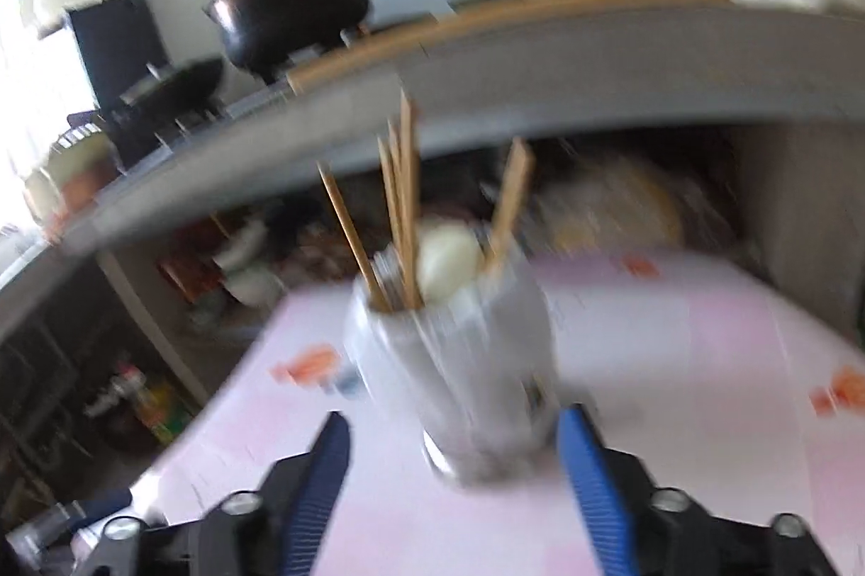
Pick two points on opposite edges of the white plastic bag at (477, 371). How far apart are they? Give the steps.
Actual size ~ 12.9 cm
Opposite edges: (369, 391), (554, 357)
Size in the image = sqrt((554 - 369)**2 + (391 - 357)**2) = 188 px
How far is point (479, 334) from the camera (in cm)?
23.2
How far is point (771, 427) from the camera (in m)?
0.276
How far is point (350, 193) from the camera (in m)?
0.946
